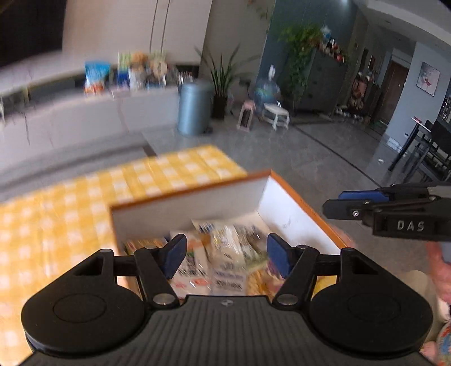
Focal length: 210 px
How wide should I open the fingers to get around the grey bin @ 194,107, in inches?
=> 9.3 in.
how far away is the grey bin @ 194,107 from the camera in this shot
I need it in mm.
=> 1408 mm.
